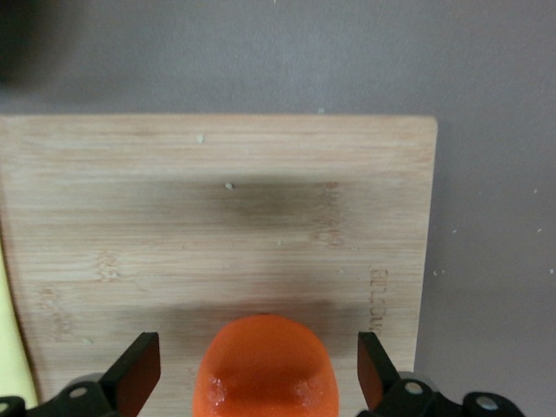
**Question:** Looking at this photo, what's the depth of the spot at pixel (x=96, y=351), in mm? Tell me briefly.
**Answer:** It's roughly 197 mm from the lens.

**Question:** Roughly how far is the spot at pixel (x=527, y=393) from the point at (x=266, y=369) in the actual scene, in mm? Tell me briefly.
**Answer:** Straight line: 200 mm.

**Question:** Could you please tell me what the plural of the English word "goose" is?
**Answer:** Geese

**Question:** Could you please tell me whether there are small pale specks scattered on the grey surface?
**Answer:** Yes, there are.

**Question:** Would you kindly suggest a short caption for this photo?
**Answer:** Gripper above a wooden board

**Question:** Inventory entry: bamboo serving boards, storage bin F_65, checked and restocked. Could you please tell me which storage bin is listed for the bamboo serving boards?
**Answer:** The bamboo serving boards are listed in storage bin F_65.

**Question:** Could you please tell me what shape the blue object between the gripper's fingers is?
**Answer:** The object between the fingers is actually orange, and it looks rounded.

